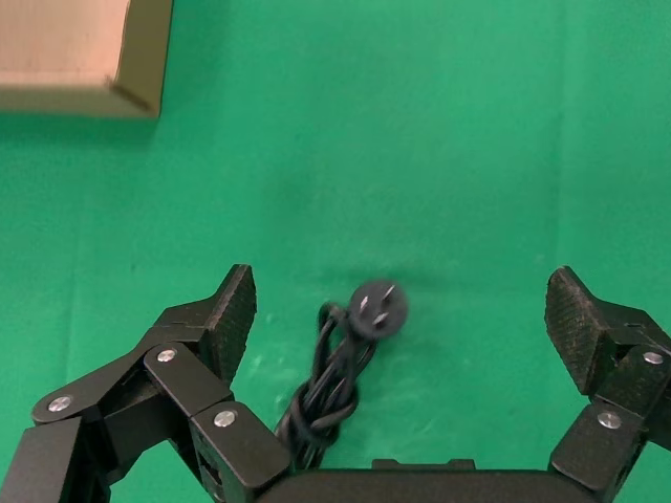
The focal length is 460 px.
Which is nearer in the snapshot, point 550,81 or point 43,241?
point 550,81

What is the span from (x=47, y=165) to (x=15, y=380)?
0.547 feet

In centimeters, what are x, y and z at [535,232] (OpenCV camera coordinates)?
(13.7, -1.3, 30.3)

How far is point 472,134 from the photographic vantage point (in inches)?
12.49

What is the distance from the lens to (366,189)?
1.072ft

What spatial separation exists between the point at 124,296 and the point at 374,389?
0.20 metres

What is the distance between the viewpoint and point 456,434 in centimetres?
29.8

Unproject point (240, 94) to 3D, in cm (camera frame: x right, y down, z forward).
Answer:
(-7.1, -11.8, 35.2)

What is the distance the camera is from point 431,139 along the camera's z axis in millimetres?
322

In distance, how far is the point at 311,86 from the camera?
1.120 feet

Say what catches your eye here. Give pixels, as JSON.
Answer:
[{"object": "cord", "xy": [329, 386]}]

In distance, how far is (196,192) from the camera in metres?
0.35

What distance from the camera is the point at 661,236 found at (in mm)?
288

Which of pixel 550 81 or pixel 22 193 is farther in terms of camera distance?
pixel 22 193

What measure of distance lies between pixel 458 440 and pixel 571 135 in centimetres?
22.4

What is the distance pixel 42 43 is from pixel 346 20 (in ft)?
0.78

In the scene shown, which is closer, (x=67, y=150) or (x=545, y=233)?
(x=545, y=233)

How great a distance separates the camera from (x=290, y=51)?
0.35 metres
